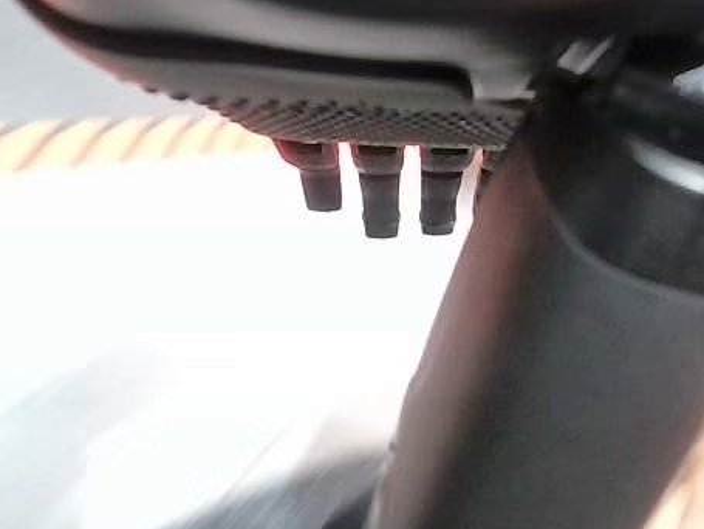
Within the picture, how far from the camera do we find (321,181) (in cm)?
14.9

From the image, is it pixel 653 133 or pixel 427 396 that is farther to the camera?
pixel 427 396

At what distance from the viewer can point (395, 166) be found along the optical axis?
13.1 cm

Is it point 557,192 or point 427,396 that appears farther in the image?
point 427,396

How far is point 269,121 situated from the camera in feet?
0.256

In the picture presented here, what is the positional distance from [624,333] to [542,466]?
0.073ft

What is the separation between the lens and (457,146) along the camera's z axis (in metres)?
0.085

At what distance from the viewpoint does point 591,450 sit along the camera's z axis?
0.057 m

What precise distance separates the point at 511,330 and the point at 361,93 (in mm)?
37

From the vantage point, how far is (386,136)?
81mm

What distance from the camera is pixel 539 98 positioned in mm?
57

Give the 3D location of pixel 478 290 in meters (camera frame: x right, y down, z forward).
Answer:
(0.018, 0.003, 0.063)

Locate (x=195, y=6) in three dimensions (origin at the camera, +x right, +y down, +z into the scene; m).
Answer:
(-0.016, -0.027, 0.052)

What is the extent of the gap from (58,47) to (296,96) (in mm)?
712

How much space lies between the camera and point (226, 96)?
69 millimetres

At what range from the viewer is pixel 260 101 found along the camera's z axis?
70 mm

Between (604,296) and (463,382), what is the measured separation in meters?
0.024

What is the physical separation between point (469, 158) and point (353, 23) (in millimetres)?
74

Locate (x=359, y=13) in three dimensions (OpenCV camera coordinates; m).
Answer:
(0.001, -0.026, 0.049)
